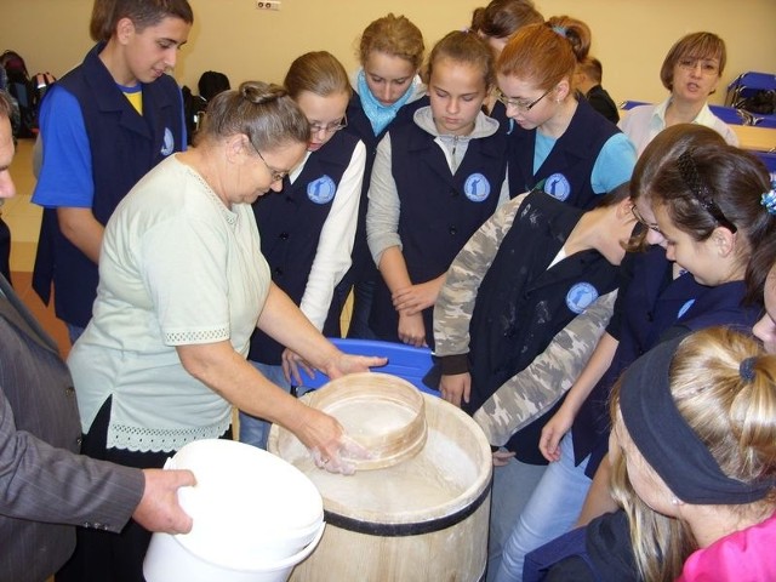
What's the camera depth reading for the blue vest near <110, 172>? around 8.1 feet
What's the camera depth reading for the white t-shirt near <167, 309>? around 6.2 feet
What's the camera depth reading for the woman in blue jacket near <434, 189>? around 8.5 feet
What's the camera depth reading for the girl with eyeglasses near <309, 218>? around 8.1 feet
